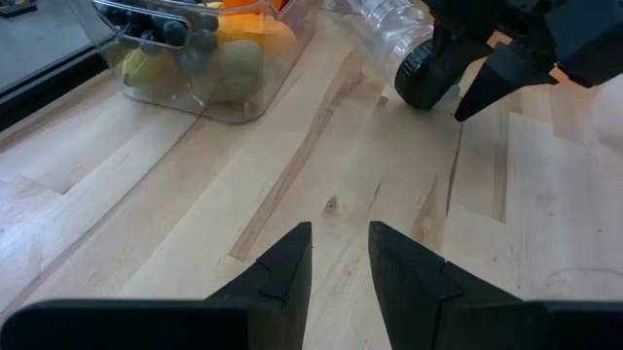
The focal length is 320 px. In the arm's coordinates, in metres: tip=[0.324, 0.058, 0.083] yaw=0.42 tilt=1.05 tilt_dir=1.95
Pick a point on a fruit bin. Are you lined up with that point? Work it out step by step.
Fruit bin: at (201, 56)
Spot straight below the gripper: (319, 319)
Error right in the image ~ -0.097 m
Error up in the image ~ 0.176 m
Image right, in the arm's axes = (cos(yaw), sin(yaw)) = (cos(0.42), sin(0.42)) = (0.913, 0.408)
Image up, in the arm's axes = (-sin(yaw), cos(yaw)) = (-0.408, 0.913)
Move = error right * image right + error up * image up = -0.097 * (0.913, 0.408) + 0.176 * (-0.408, 0.913) = (-0.160, 0.121) m
Target = tip + move = (0.324, 0.058) + (-0.160, 0.121) = (0.164, 0.179) m
Distance to move = sqrt((-0.160)**2 + 0.121**2) = 0.201 m
Lined up (within 0.02 m)? 0.201 >= 0.02, so no
